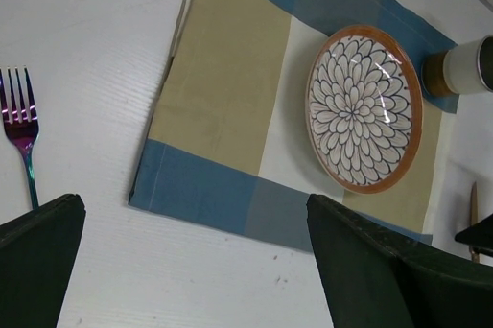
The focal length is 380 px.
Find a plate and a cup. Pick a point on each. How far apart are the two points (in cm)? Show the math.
Plate: pixel (363, 99), depth ≈ 48.7 cm
Cup: pixel (473, 67), depth ≈ 48.7 cm
Difference in the image plane ≈ 15.2 cm
Depth difference = 48.7 − 48.7 = 0.0 cm
Distance = √(difference in the image plane² + depth difference²) = √(15.2² + 0.0²) = 15.2 cm
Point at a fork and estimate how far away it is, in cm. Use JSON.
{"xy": [21, 129], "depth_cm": 31.1}
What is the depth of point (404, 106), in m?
0.50
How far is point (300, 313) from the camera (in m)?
0.45
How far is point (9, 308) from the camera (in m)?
0.10
